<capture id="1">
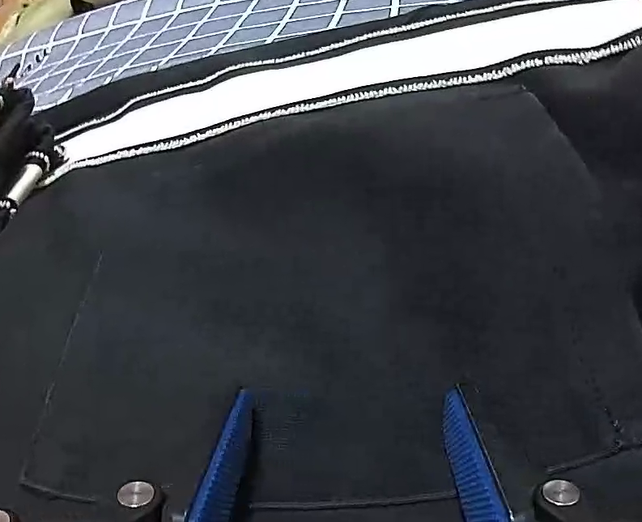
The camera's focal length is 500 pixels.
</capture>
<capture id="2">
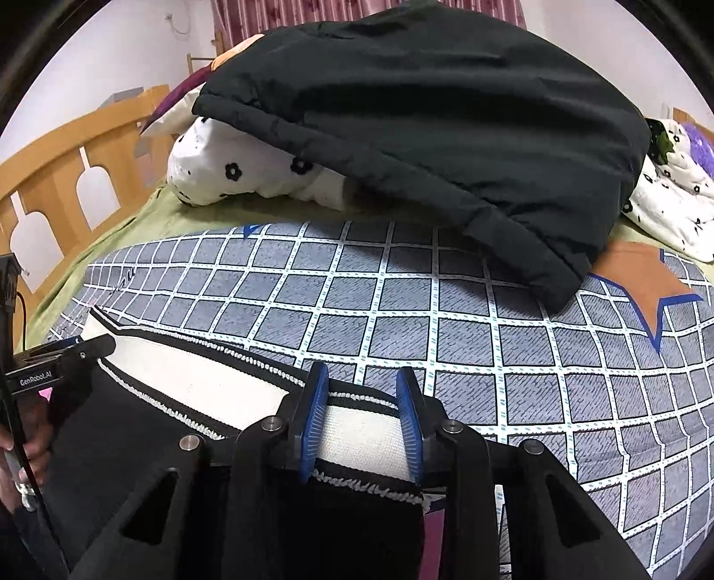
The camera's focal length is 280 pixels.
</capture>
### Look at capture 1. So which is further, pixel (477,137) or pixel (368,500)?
pixel (477,137)

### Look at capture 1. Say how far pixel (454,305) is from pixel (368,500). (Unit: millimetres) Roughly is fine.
around 58 mm

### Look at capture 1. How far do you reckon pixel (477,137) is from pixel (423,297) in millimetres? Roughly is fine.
around 59 mm

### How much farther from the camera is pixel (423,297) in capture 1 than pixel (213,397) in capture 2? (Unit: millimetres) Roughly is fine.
33 mm

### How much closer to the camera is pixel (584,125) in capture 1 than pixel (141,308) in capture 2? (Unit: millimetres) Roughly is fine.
90 mm

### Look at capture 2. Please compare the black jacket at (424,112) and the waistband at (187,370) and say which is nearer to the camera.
the waistband

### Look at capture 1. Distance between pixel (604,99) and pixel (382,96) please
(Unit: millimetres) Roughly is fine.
around 82 mm

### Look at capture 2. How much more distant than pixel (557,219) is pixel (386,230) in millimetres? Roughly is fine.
around 112 mm

